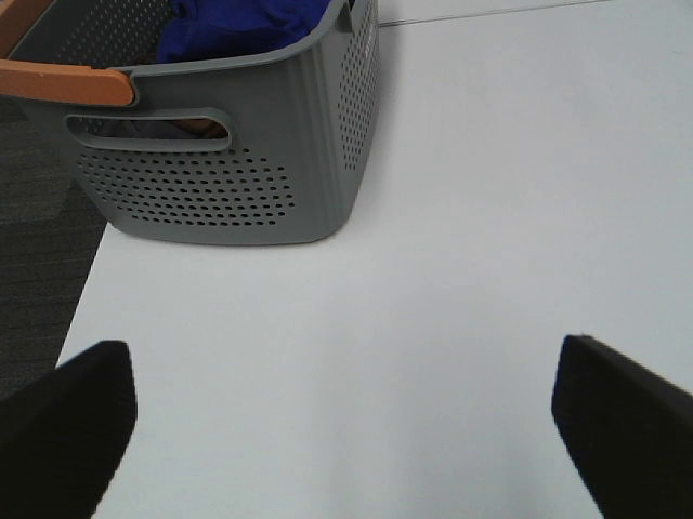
Which way and how far, horizontally and vertically, to line the fingers up with the orange handle @ (65, 81), in centimetres? Answer in JSON. Positive means left and up.
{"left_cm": 17.0, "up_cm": 4.3}
Could you estimate how far the orange handle @ (65, 81) is from the camera, in centimetres? Answer in JSON.
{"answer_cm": 33.7}
does the gripper need to shift right to line up with the grey perforated basket @ (218, 162)
Answer in JSON.
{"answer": false}
How much approach distance remains between the fingertips and the grey perforated basket @ (218, 162), in centimetres? Answer in JSON.
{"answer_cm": 28.1}
